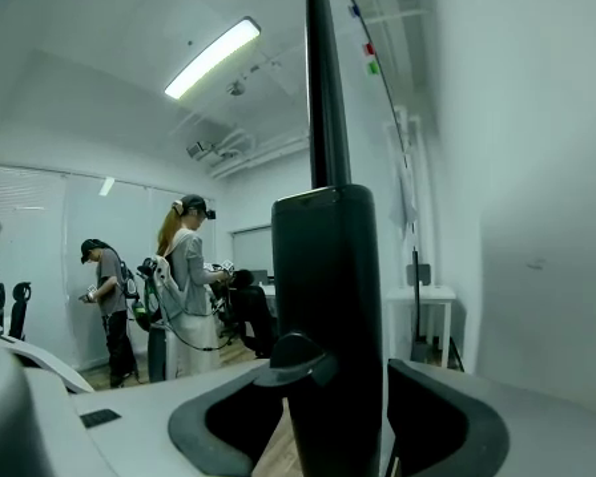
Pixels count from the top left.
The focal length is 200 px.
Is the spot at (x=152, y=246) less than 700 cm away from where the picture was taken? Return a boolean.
True
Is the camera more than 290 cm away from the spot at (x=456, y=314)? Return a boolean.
False
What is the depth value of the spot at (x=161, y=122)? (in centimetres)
Approx. 295 cm
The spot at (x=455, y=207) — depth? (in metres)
Approx. 1.63 m
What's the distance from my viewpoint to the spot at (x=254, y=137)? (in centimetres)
Approx. 327 cm
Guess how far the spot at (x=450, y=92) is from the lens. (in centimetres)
Approx. 116 cm
